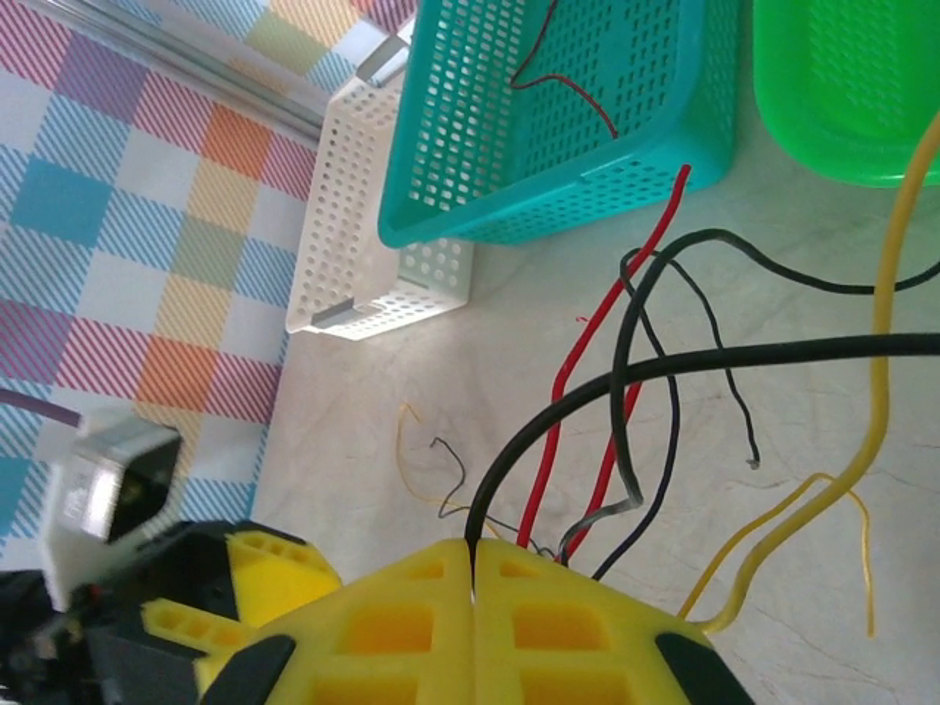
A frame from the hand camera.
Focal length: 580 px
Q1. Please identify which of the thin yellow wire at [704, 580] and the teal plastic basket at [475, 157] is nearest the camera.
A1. The thin yellow wire.

